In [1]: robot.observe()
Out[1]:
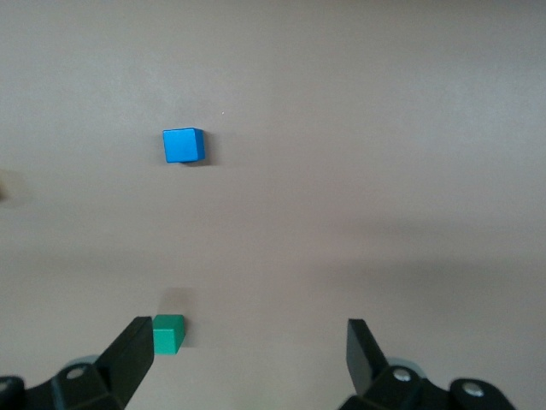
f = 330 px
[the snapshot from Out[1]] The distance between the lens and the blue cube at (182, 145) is 19 inches.
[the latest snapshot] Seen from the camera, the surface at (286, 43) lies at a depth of 20 inches.
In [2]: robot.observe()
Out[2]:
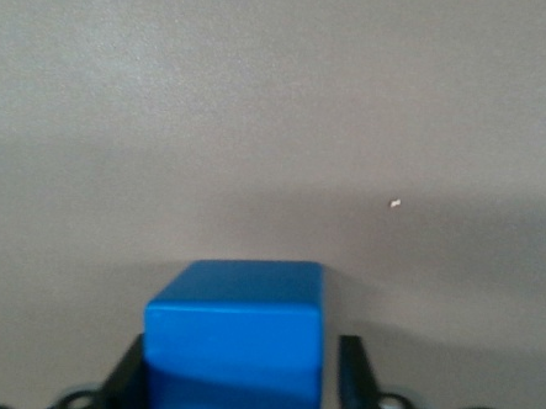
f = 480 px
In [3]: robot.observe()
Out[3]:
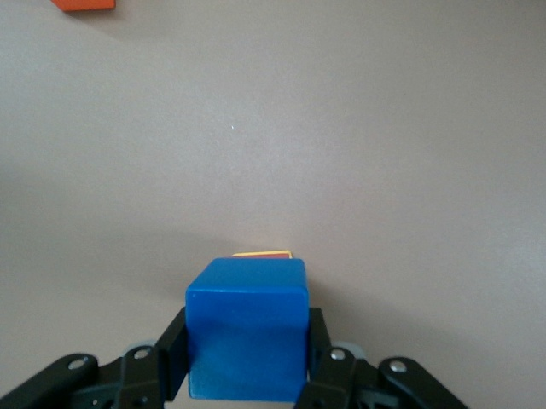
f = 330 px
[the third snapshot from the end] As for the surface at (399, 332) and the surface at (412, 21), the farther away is the surface at (399, 332).
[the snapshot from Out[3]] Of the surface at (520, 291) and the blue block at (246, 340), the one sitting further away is the surface at (520, 291).
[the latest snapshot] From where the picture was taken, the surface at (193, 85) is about 11 inches away.
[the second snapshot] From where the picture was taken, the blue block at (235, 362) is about 5 inches away.
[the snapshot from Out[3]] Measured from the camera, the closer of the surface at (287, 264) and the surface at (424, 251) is the surface at (287, 264).
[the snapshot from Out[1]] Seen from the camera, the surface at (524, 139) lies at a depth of 21 inches.
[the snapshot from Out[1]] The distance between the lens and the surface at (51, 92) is 21 inches.
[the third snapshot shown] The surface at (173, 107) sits 11 inches from the camera.
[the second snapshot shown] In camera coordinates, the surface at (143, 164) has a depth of 7 inches.
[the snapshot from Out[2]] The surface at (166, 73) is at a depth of 7 inches.
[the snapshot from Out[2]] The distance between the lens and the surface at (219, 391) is 5 inches.
